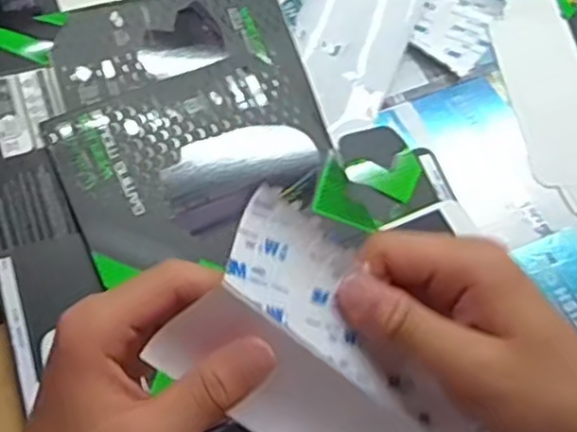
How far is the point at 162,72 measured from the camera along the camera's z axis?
487 mm

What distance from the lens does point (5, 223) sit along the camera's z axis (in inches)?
17.17

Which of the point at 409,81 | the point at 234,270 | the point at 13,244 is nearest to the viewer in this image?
the point at 234,270

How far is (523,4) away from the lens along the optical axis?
24.22 inches

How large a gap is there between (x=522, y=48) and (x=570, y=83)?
0.046m

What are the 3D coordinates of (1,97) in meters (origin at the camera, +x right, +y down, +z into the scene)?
(-0.194, -0.080, 0.447)

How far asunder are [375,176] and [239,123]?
0.103 metres

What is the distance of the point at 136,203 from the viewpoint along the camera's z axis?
0.453 meters

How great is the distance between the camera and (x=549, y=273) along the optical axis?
515mm

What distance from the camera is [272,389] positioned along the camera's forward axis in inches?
11.91

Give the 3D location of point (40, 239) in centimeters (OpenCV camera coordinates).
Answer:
(-16.2, 1.6, 43.9)

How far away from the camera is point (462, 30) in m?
0.601

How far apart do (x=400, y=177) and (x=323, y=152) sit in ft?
0.191

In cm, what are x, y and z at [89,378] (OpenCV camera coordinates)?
(-7.8, 6.4, 27.0)

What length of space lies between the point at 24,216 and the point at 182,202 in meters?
0.105

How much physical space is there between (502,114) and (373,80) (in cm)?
10.3

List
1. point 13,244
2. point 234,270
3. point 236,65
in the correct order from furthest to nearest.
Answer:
1. point 236,65
2. point 13,244
3. point 234,270

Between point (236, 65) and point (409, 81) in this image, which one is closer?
point (236, 65)

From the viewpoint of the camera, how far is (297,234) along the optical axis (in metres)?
0.300

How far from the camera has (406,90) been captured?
1.852 feet

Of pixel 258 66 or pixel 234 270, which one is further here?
pixel 258 66

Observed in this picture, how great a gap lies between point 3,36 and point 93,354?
0.299 m

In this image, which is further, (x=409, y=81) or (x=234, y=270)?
(x=409, y=81)
